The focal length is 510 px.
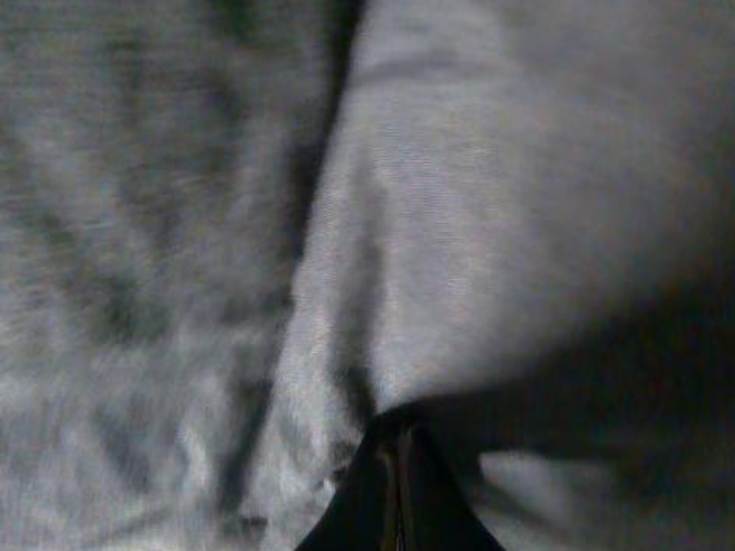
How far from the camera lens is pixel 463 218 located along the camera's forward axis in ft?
0.29

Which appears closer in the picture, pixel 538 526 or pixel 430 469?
pixel 430 469

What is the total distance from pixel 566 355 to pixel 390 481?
0.04 meters

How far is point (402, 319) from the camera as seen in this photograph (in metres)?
0.10

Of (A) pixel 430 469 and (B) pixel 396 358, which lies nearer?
(A) pixel 430 469

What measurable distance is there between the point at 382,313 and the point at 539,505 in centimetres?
4.6

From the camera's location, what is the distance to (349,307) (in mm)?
103

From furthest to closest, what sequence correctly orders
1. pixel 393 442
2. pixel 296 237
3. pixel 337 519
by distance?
pixel 296 237 → pixel 393 442 → pixel 337 519

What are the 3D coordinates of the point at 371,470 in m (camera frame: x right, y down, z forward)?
(0.001, 0.028, 0.072)

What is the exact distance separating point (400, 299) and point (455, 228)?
1.8cm

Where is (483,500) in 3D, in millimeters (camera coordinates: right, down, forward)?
(23, 44, 97)

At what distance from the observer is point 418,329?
9.5cm

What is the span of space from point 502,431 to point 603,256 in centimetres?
3.7

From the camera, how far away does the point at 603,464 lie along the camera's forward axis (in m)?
0.09

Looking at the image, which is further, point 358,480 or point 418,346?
point 418,346

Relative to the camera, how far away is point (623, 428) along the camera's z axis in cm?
8.2

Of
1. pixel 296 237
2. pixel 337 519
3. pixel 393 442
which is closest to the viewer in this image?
pixel 337 519

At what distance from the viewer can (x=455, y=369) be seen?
9.2 centimetres

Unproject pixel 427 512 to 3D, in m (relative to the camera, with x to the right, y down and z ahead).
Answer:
(0.007, 0.029, 0.060)

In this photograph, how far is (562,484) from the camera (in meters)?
0.09

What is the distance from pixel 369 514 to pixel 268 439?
67 millimetres

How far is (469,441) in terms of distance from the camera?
9.5cm

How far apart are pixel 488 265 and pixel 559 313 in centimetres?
1.5
